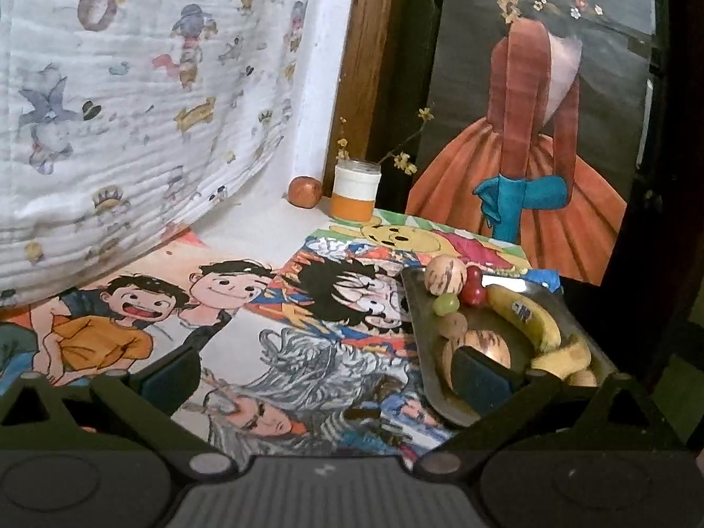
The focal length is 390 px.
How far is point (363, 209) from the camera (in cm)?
67.9
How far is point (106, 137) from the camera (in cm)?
25.4
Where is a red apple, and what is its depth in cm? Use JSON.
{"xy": [304, 191], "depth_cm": 71.1}
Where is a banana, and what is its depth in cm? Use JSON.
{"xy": [525, 316], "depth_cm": 35.7}
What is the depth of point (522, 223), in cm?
89.3
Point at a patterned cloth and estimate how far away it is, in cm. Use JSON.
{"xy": [83, 72], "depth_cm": 21.2}
